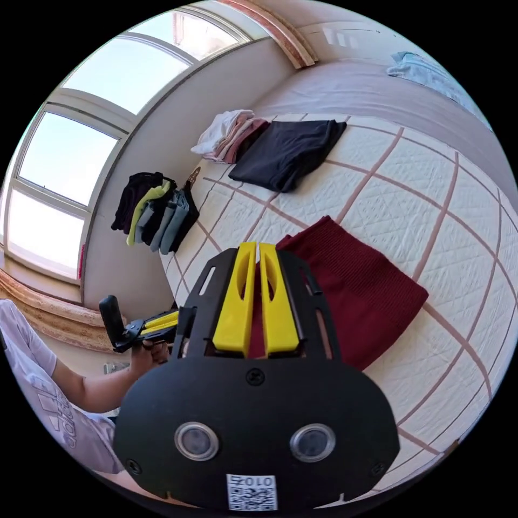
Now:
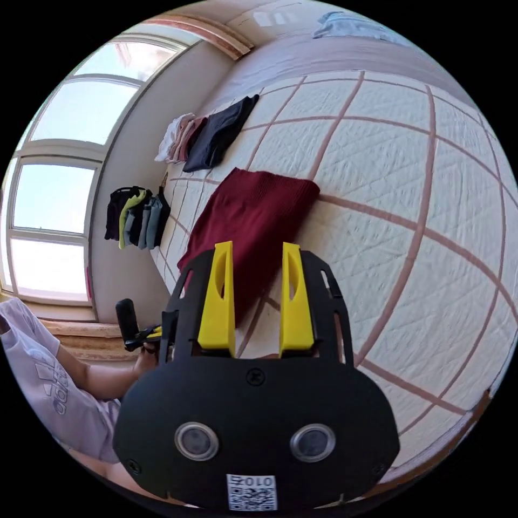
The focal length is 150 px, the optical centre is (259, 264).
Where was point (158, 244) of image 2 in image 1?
[175, 250]
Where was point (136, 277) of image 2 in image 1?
[135, 270]
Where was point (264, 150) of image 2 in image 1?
[364, 207]
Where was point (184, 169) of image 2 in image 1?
[230, 175]
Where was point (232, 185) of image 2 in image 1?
[325, 241]
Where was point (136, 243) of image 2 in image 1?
[148, 242]
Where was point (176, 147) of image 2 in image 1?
[225, 144]
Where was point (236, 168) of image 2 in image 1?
[328, 217]
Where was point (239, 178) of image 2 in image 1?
[336, 235]
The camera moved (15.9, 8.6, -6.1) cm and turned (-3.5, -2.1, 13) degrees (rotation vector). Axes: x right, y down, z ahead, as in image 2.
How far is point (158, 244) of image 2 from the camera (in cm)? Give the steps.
Match in image 1: (175, 250)
Lens distortion: too large to triangulate
Depth by eye ≈ 66.6 cm
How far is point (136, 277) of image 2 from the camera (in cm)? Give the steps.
Match in image 1: (135, 270)
Lens distortion: too large to triangulate
Depth by eye ≈ 102.5 cm
